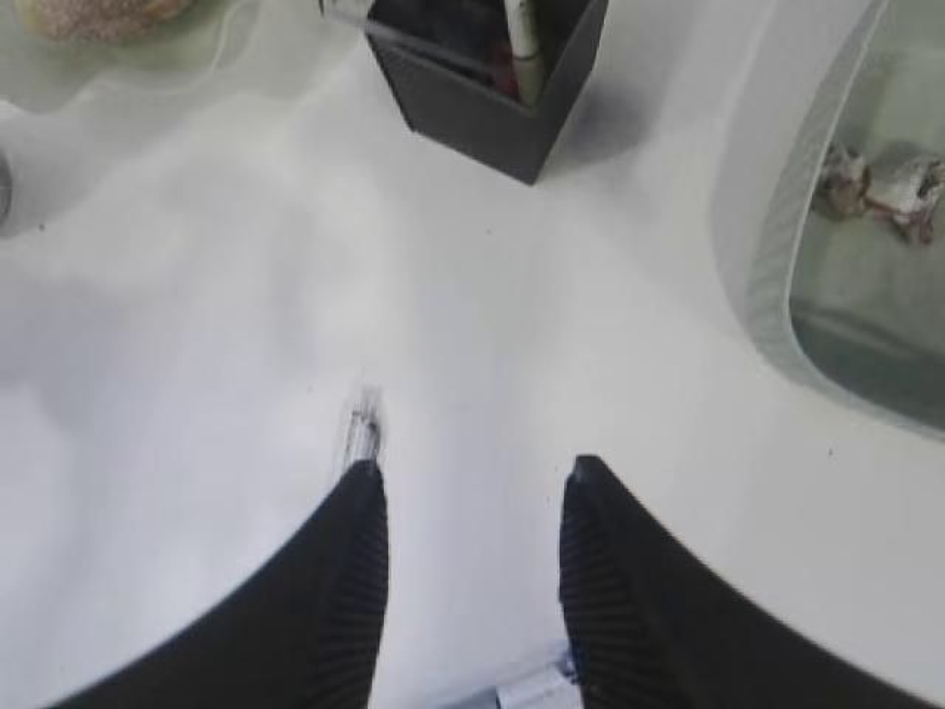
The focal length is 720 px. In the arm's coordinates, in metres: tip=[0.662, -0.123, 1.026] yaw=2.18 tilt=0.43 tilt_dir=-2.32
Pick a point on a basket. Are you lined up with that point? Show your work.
Basket: at (768, 282)
Where the gripper would land: (506, 373)
Gap right in the image ≈ 0.104 m
Gap up in the image ≈ 0.039 m
Image right, in the arm's axes = (cos(yaw), sin(yaw)) = (cos(2.18), sin(2.18)) = (-0.572, 0.820)
Image up, in the arm's axes = (-sin(yaw), cos(yaw)) = (-0.820, -0.572)
Move = gap right * image right + gap up * image up = 0.104 * (-0.572, 0.820) + 0.039 * (-0.820, -0.572) = (-0.091, 0.063) m
Goal = tip + move = (0.662, -0.123) + (-0.091, 0.063) = (0.571, -0.060) m
Distance to move = sqrt((-0.091)^2 + 0.063^2) = 0.111 m
Lined up (within 0.02 m)? 0.111 >= 0.02, so no
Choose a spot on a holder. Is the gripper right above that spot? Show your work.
Holder: at (477, 87)
Where the gripper would land: (506, 373)
Gap right in the image ≈ -0.007 m
Gap up in the image ≈ 0.111 m
Image right, in the arm's axes = (cos(yaw), sin(yaw)) = (cos(2.18), sin(2.18)) = (-0.572, 0.820)
Image up, in the arm's axes = (-sin(yaw), cos(yaw)) = (-0.820, -0.572)
Move = gap right * image right + gap up * image up = -0.007 * (-0.572, 0.820) + 0.111 * (-0.820, -0.572) = (-0.087, -0.069) m
Goal = tip + move = (0.662, -0.123) + (-0.087, -0.069) = (0.575, -0.192) m
Distance to move = sqrt((-0.087)^2 + (-0.069)^2) = 0.111 m
Lined up (within 0.02 m)? 0.111 >= 0.02, so no
